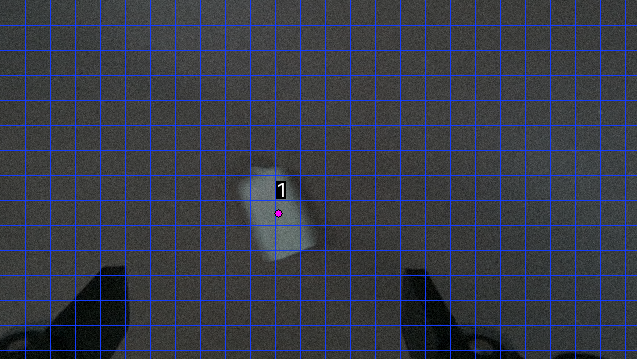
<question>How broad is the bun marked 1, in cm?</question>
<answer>5.0</answer>
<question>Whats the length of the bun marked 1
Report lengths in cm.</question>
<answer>7.5</answer>
